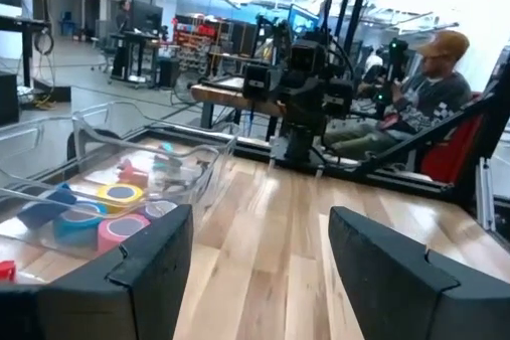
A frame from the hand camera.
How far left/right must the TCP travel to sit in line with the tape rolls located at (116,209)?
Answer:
16.3 centimeters left
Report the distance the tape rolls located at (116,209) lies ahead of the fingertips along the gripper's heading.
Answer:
~28.0 centimeters
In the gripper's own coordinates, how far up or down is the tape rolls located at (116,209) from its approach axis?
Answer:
13.7 centimeters down
